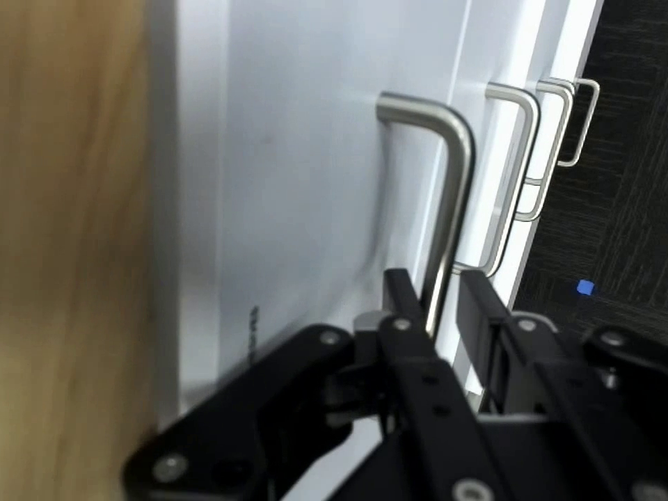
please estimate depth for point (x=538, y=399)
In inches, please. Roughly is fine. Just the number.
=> 4
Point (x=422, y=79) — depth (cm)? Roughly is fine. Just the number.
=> 17
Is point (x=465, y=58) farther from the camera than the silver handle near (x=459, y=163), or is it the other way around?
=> point (x=465, y=58)
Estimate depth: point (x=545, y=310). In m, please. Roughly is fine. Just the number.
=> 0.91
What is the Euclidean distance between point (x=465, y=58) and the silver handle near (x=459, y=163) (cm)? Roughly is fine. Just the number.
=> 9
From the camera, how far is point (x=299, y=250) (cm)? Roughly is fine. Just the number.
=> 12
